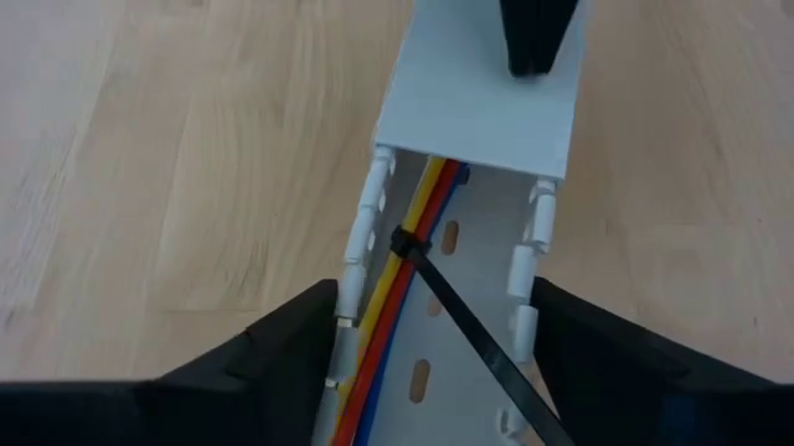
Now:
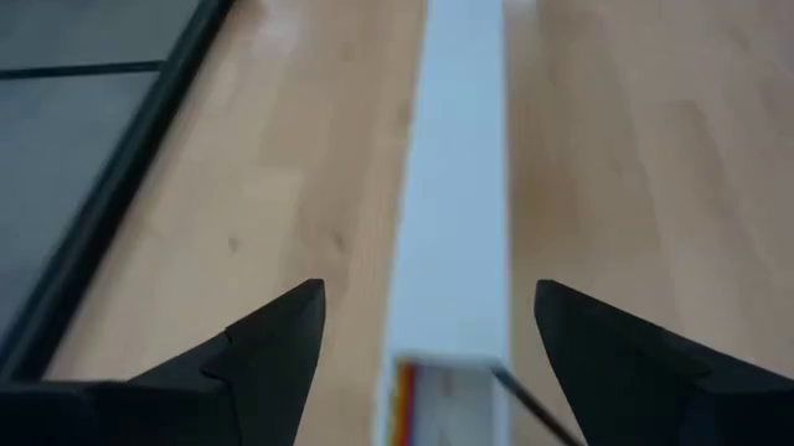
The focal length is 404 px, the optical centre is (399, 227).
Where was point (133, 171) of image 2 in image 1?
out of view
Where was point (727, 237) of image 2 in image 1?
out of view
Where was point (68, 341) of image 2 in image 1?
out of view
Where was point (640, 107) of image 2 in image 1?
out of view
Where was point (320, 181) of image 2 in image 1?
out of view
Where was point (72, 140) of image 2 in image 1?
out of view
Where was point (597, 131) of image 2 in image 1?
out of view
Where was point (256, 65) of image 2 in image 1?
out of view
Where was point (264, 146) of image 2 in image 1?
out of view
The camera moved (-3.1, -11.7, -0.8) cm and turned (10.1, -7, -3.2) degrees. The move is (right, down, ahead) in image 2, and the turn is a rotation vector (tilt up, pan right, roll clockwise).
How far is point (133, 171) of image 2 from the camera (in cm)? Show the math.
In image 1: out of view, so can't triangulate
Estimated depth ≈ 28.2 cm
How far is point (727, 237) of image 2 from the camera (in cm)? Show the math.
In image 1: out of view, so can't triangulate
Estimated depth ≈ 20.9 cm
